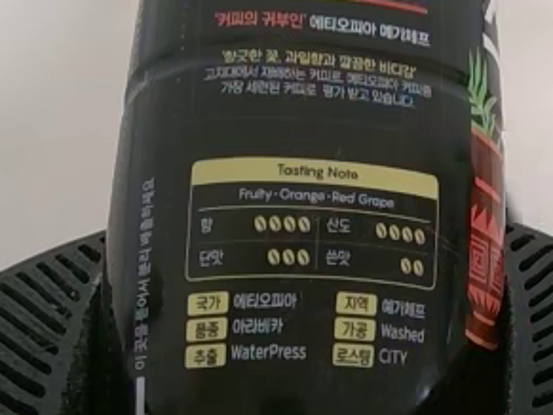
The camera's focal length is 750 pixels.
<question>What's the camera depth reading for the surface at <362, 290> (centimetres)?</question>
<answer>8.9</answer>
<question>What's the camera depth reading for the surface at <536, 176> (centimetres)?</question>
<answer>26.9</answer>
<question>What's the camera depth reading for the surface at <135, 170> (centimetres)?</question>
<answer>10.1</answer>
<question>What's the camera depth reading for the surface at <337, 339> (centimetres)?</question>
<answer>8.7</answer>
